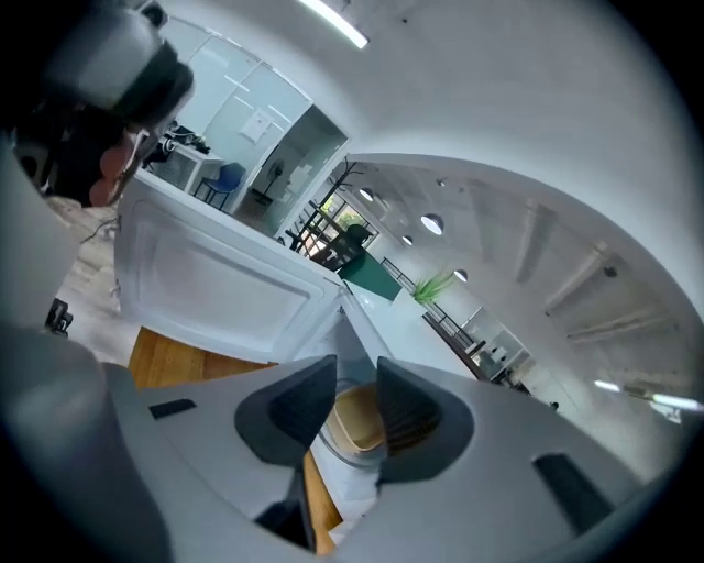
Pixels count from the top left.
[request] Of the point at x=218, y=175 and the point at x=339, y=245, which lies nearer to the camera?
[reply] point at x=339, y=245
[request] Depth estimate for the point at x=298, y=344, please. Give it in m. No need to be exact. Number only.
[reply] 0.3
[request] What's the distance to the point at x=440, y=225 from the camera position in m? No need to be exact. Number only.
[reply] 2.8
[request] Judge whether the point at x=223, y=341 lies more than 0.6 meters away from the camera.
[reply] no
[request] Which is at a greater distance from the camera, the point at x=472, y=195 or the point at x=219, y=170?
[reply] point at x=472, y=195
